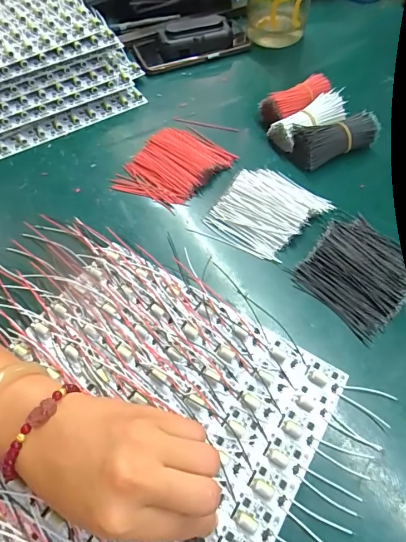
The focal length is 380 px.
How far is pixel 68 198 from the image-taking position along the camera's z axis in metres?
0.406

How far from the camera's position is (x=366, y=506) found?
25.4cm

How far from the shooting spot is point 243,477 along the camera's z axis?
0.869 ft

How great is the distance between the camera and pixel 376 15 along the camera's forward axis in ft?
1.903

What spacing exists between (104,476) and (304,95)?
17.18 inches

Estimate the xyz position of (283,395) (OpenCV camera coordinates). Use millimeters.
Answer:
(62, 96, 294)

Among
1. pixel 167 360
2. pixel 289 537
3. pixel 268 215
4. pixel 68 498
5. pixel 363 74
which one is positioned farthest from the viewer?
pixel 363 74

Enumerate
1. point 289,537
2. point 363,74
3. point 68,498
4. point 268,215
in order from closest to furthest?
point 68,498 < point 289,537 < point 268,215 < point 363,74

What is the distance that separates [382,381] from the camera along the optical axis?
299 millimetres

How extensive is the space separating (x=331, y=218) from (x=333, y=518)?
255 mm

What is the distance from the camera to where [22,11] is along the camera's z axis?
0.494m

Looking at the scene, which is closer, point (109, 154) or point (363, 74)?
point (109, 154)

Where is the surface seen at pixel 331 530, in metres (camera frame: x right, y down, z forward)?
(0.083, 0.169, 0.247)

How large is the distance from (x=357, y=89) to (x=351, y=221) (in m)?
0.224

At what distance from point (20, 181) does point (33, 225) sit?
76 mm

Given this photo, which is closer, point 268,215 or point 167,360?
point 167,360

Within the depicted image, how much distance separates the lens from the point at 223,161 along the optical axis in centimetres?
43.1

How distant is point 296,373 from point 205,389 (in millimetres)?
74

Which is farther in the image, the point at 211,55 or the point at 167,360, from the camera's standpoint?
the point at 211,55

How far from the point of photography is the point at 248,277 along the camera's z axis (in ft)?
1.167

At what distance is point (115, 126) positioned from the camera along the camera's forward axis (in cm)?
48.0

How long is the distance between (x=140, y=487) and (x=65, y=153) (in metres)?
0.374

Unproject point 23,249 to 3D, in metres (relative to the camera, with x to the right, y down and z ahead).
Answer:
(-0.174, -0.021, 0.370)
